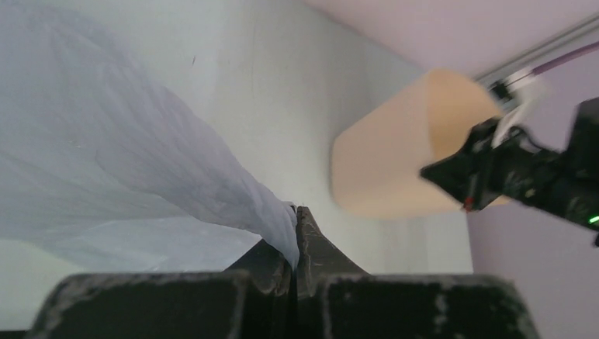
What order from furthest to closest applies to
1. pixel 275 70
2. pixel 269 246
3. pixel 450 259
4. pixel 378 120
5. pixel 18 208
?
pixel 450 259 → pixel 275 70 → pixel 378 120 → pixel 18 208 → pixel 269 246

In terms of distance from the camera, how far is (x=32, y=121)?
1.422ft

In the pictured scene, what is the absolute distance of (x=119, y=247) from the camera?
45.7 cm

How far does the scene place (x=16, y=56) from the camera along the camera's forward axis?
1.472 feet

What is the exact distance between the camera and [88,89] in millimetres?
475

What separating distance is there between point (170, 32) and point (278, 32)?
9.32 inches

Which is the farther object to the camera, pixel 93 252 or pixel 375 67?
pixel 375 67

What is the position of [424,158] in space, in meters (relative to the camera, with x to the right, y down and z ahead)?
(0.179, -0.016, 0.478)

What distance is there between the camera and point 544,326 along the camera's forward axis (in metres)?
0.774

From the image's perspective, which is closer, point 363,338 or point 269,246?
point 363,338

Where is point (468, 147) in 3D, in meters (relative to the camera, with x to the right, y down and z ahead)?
(0.195, -0.026, 0.383)

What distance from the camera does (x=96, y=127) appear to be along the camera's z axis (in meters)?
0.464

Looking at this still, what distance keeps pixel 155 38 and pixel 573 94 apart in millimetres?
964

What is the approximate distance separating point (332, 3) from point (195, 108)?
445mm

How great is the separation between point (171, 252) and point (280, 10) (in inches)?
22.10

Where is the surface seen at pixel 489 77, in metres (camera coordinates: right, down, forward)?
(0.577, -0.280, 1.006)

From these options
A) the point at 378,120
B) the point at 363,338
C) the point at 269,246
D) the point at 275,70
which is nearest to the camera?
the point at 363,338

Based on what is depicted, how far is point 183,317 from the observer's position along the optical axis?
0.101 ft

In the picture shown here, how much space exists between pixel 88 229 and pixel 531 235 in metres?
0.961

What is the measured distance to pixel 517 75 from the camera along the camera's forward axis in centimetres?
32.6

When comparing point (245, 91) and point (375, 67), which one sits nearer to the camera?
point (245, 91)

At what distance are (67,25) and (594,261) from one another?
1.104m

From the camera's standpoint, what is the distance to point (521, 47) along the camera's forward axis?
35.83 inches
